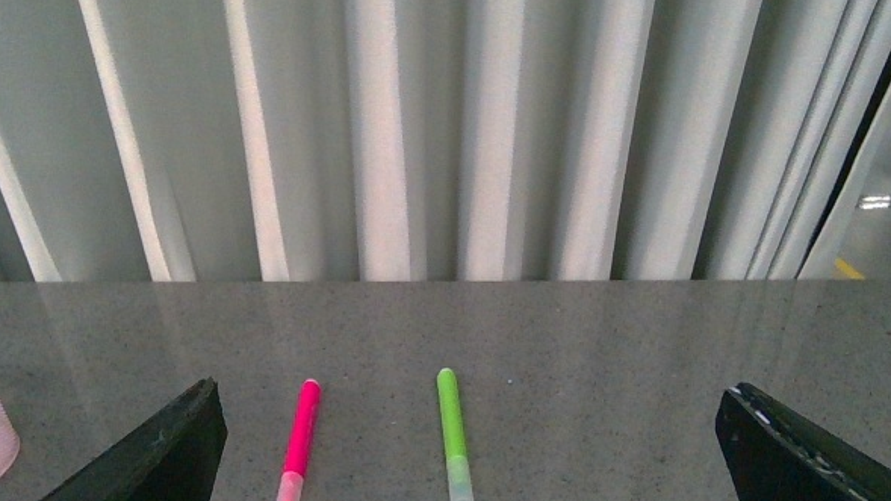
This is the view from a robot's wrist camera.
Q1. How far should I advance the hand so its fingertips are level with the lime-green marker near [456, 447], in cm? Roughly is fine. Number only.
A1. 24

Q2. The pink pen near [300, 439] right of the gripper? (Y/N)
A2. N

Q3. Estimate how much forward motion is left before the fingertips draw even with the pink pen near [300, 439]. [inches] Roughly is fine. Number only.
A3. 10

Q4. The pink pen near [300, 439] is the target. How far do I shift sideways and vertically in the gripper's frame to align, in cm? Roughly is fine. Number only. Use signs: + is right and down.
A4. (-9, 27)

